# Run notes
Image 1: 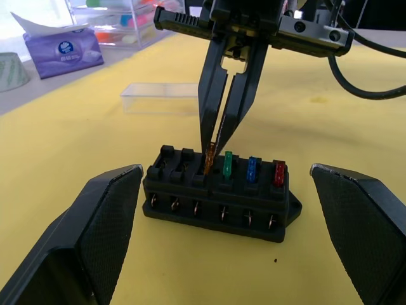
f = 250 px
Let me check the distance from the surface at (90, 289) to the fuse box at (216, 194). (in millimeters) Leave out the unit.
98
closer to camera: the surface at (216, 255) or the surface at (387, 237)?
surface at (387, 237)
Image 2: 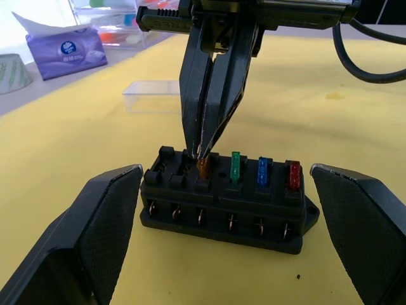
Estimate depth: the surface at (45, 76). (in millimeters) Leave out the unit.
433
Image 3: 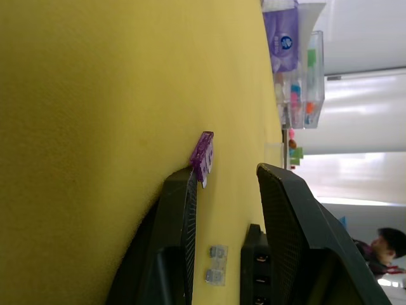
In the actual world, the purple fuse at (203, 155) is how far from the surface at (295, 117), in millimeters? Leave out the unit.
688
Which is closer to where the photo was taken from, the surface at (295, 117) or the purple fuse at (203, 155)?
purple fuse at (203, 155)
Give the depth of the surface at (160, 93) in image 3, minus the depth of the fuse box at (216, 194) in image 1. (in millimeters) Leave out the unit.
-74
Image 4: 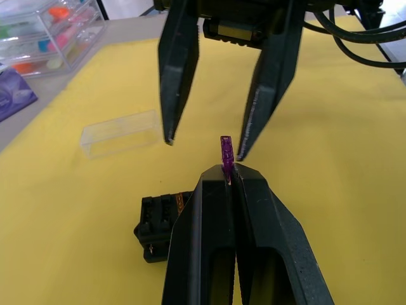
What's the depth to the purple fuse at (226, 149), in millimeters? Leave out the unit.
92
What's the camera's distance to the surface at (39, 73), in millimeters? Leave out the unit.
533
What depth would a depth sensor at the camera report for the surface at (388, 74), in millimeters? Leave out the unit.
321
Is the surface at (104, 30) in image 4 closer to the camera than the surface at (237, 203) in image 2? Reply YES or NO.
NO.
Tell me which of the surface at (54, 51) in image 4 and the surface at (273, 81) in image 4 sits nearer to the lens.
surface at (273, 81) in image 4
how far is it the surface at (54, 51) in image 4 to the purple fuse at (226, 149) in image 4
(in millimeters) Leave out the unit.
559
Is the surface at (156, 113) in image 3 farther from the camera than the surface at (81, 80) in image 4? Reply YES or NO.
NO.
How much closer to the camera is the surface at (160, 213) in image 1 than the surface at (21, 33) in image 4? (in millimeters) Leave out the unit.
315
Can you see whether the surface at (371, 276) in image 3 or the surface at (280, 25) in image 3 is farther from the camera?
surface at (280, 25) in image 3
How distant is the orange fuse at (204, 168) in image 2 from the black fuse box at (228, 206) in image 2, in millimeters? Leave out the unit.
25
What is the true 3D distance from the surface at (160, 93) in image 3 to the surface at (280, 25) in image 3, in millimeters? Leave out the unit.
443
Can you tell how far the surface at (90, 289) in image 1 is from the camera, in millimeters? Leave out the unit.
63
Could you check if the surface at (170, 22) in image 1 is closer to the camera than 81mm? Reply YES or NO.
NO.
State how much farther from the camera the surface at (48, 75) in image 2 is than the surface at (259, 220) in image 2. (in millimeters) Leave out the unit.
301
